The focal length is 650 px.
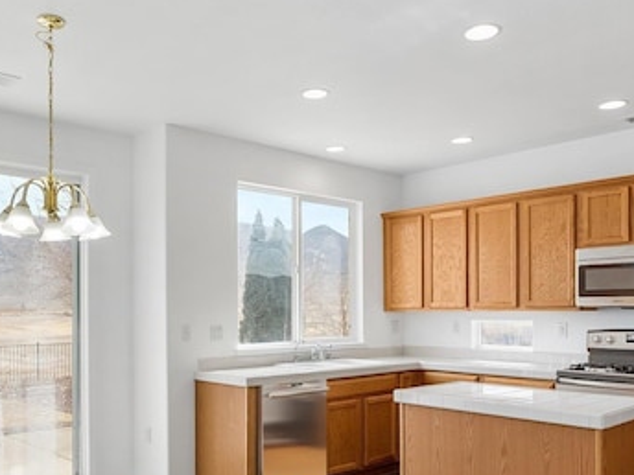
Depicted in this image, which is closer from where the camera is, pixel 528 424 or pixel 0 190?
pixel 528 424

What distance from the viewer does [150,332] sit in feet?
15.6

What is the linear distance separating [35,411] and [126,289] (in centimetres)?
111

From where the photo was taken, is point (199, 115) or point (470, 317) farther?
point (470, 317)

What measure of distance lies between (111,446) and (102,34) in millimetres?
2981

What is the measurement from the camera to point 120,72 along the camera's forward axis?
3768 mm

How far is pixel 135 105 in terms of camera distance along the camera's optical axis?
436 centimetres

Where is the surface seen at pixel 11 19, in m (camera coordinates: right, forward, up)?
(-1.42, 3.06, 1.00)

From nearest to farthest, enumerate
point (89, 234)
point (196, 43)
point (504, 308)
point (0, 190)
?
point (89, 234)
point (196, 43)
point (0, 190)
point (504, 308)

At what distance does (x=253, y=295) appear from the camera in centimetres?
547

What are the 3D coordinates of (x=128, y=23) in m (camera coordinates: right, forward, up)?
(-0.90, 3.16, 1.00)

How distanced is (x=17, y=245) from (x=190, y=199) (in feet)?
4.19

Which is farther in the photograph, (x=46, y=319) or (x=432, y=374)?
(x=432, y=374)

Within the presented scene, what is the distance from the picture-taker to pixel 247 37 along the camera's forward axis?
3376mm

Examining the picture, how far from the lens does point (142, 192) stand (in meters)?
4.96

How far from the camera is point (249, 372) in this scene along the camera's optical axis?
180 inches

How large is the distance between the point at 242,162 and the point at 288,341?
63.3 inches

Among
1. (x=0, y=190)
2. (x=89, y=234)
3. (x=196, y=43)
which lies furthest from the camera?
(x=0, y=190)

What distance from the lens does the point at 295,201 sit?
5.92 m

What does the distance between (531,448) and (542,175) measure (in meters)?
3.32

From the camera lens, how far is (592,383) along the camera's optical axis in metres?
4.63

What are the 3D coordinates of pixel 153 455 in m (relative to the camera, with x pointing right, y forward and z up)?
(-1.22, 4.63, -1.63)

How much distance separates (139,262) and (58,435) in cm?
142
